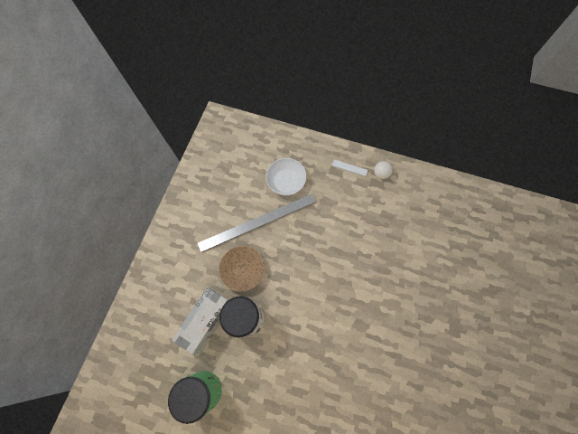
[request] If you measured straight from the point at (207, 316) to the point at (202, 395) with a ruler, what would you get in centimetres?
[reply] 14.1
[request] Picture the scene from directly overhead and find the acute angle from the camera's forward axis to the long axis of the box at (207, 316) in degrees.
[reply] 34
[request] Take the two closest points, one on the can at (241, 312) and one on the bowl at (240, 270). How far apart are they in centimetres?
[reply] 1.8
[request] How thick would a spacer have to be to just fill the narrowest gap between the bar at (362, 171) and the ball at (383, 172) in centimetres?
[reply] 1.7
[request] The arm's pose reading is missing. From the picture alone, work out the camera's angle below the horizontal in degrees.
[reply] 71
